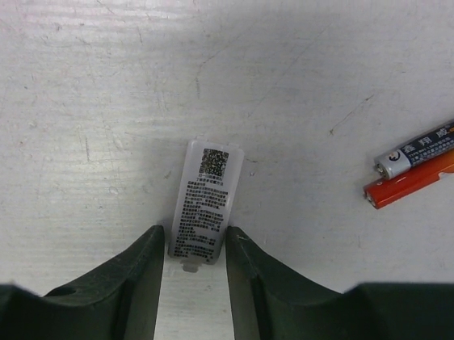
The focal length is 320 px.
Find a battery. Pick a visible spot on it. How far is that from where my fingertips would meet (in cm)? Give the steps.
Where the fingertips would meet: pixel (194, 232), depth: about 14.9 cm
Battery: pixel (425, 147), depth: about 12.5 cm
Forward = object depth - fingertip depth = 12.5 - 14.9 = -2.4 cm
Right of the fingertips: about 9.3 cm
Down from the fingertips: about -3.7 cm
Distance = sqrt(forward^2 + right^2 + down^2) = sqrt((-2.4)^2 + 9.3^2 + (-3.7)^2) = 10.3 cm
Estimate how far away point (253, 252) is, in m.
0.11
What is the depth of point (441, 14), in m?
0.11
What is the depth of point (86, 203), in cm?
14.4
